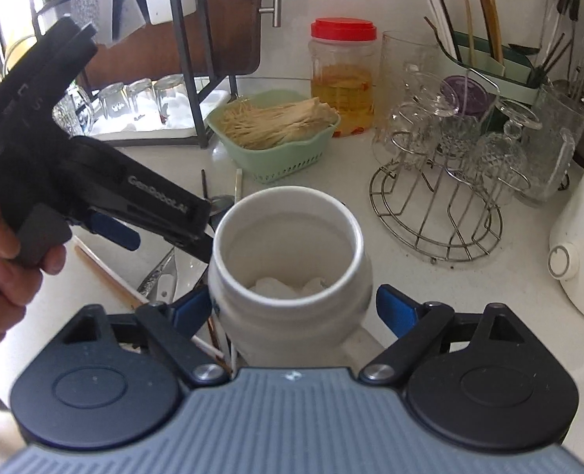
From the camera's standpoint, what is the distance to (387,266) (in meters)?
0.260

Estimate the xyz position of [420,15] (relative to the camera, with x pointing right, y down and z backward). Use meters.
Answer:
(0.194, -0.328, -0.307)

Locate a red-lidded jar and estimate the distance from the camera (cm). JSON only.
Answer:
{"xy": [343, 78], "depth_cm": 34.7}

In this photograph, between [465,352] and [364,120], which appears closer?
[465,352]

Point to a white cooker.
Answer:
(576, 251)

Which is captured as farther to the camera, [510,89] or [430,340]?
[510,89]

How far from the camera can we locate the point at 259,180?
329 mm

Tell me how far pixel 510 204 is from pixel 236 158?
1.163 feet

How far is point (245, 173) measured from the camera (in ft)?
1.143

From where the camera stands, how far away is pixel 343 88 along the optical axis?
354mm

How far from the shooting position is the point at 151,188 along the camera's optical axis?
13.0cm

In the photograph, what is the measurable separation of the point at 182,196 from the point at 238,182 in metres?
0.197

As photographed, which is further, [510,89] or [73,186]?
[510,89]

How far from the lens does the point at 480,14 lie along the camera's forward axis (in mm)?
264

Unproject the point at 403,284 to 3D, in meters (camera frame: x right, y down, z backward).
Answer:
(0.100, 0.044, -0.247)

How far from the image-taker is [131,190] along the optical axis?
12.4 cm

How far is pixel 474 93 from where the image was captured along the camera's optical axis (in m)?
0.220

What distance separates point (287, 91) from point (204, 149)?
0.144 metres

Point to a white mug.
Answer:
(290, 251)

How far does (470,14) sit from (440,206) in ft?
0.933
